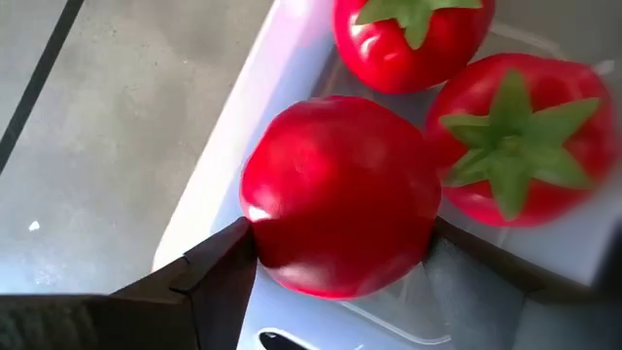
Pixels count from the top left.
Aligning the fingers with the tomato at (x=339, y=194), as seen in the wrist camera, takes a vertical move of 2.3 cm up.
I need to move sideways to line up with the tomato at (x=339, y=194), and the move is 0.3 cm left.
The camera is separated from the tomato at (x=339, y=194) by 8.3 cm.
